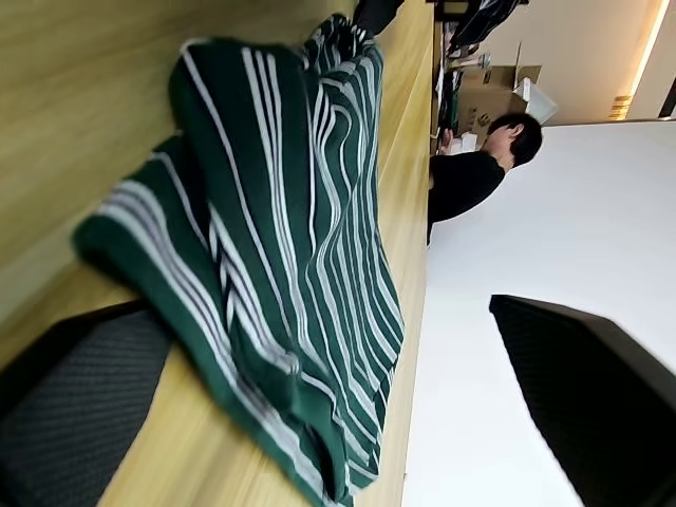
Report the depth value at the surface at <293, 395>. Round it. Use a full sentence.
Measured from the camera, the surface at <293, 395> is 16 centimeters away.
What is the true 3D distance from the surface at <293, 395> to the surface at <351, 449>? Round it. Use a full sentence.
The surface at <351, 449> lies at a distance from the surface at <293, 395> of about 12 centimeters.
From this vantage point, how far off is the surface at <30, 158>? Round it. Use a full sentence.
The distance between the lens and the surface at <30, 158> is 7 centimeters.
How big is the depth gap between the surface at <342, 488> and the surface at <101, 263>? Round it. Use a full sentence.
The surface at <342, 488> is more remote from the camera than the surface at <101, 263> by 14 centimeters.
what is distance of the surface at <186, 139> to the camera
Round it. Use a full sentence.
The range from the camera to the surface at <186, 139> is 11 centimeters.
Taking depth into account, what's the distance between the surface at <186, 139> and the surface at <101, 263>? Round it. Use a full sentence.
The surface at <101, 263> lies at a distance from the surface at <186, 139> of about 5 centimeters.
